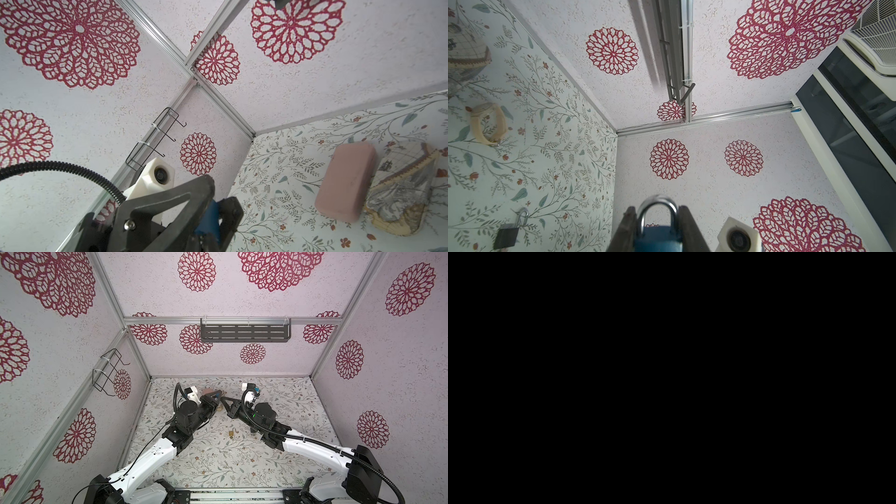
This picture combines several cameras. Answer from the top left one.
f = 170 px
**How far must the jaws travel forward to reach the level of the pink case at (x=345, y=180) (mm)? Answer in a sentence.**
For the fingertips to be even with the pink case at (x=345, y=180), the arm must advance 213 millimetres.

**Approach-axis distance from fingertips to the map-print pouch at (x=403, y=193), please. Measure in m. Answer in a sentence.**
Moving straight along its axis, the tool tip reaches the level of the map-print pouch at (x=403, y=193) after 0.141 metres.

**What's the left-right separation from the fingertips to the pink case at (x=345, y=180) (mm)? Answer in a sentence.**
The arm's lateral step to align the jaws with the pink case at (x=345, y=180) is 291 millimetres to the right.

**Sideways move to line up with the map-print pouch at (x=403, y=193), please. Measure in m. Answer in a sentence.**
The arm's lateral step to align the jaws with the map-print pouch at (x=403, y=193) is 0.316 metres to the right.

